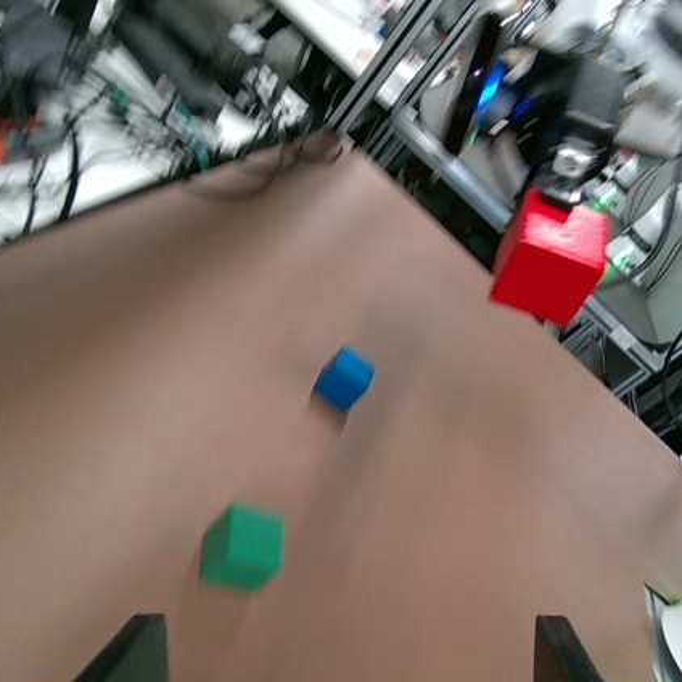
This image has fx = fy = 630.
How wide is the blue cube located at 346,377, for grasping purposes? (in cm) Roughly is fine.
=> I'd put it at 7 cm.
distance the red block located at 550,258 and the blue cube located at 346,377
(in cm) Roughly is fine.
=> Estimated: 44 cm.
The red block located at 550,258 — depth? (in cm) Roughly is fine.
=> 32 cm.
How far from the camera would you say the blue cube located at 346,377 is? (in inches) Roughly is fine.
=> Its depth is about 29 in.
